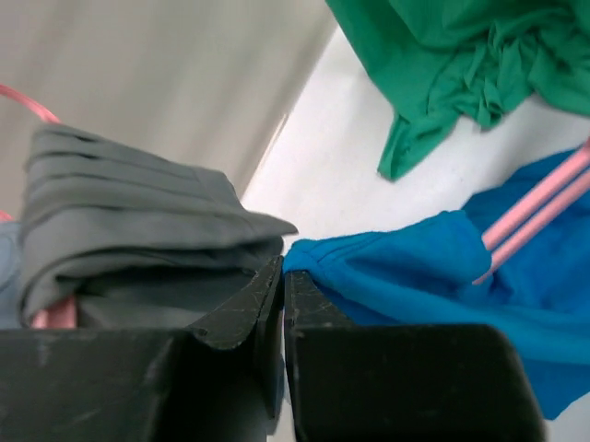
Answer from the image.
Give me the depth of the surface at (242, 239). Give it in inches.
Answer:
10.5 inches
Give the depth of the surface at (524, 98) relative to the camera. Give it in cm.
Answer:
46.7 centimetres
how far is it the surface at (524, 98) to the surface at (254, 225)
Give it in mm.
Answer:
415 millimetres
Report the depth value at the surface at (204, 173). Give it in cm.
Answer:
36.1 centimetres
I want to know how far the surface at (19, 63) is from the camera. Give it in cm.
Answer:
46.7 centimetres
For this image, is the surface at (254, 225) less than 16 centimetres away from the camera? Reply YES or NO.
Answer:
NO
